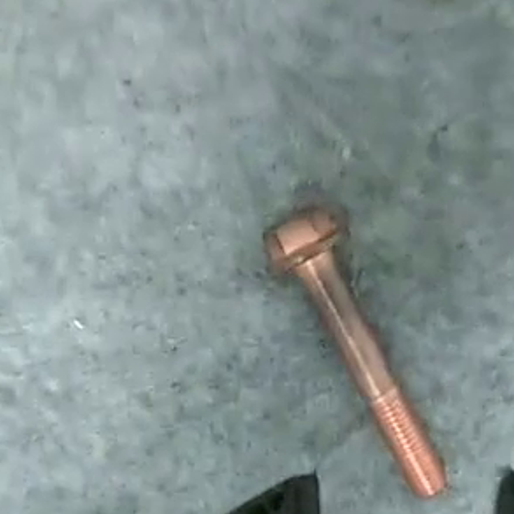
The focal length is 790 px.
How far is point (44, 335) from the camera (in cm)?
18.4
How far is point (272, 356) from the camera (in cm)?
19.1
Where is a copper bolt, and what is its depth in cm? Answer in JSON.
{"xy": [302, 242], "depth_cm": 17.3}
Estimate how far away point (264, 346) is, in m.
0.190
